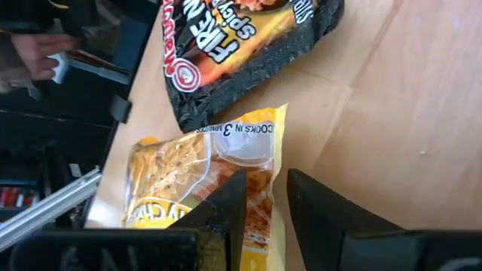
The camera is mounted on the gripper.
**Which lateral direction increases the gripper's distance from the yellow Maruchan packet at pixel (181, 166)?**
right

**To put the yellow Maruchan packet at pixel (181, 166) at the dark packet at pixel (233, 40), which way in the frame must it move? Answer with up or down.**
up

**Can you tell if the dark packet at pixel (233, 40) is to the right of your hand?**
no

